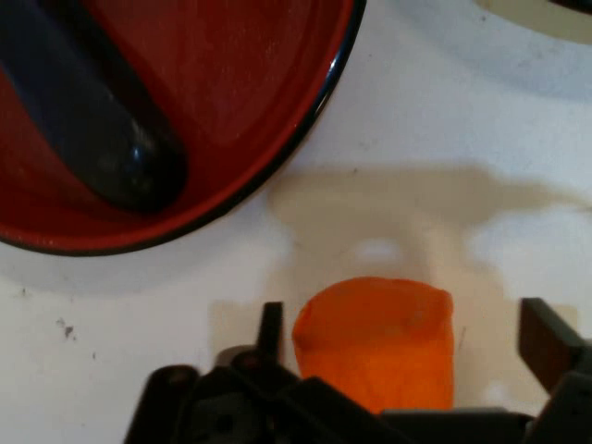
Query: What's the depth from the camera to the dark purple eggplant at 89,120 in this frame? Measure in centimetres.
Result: 21.8 cm
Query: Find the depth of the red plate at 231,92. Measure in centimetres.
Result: 24.2 cm
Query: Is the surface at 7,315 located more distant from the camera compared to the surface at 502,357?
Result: yes
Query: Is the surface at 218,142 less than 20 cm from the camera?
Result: no
